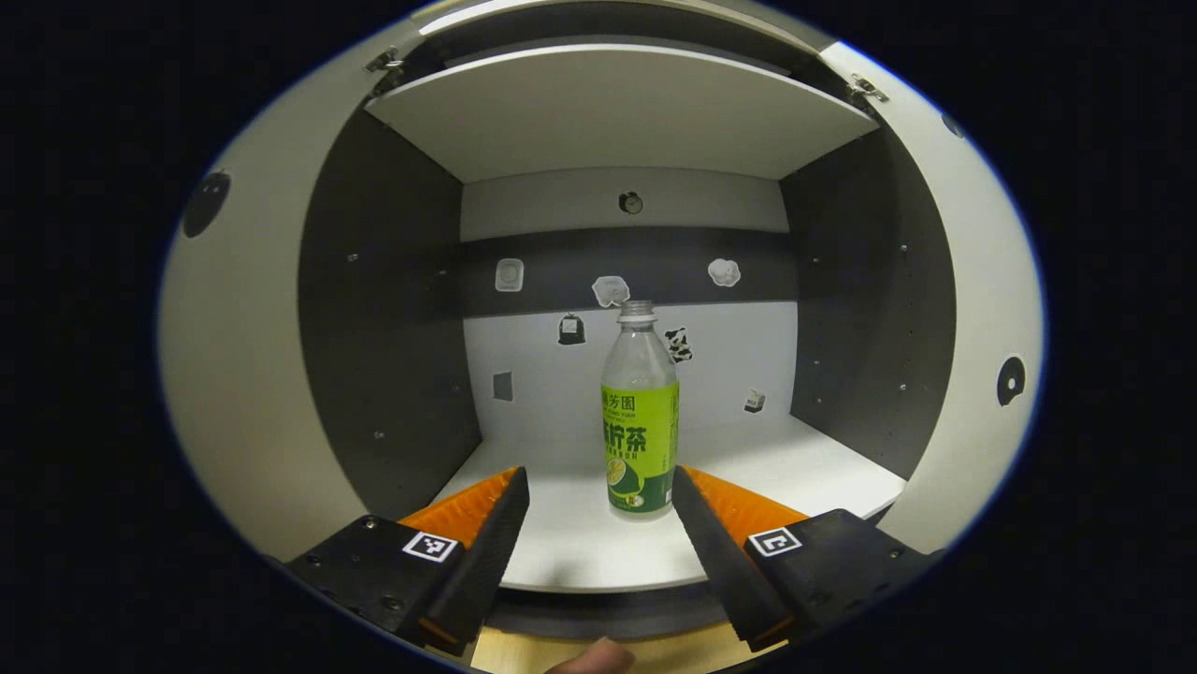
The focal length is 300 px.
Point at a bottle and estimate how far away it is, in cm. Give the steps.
Position in the image: (638, 371)
Edges: (602, 409), (678, 409)
Size in pixels = 678 - 602 = 76 px
Physical size ~ 5.7 cm
Depth = focal length * physical size / size in pixels = 300 * 5.7 / 76 = 22.5 cm
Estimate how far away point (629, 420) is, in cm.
20.7
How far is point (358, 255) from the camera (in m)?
0.168
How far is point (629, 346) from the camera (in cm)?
21.6
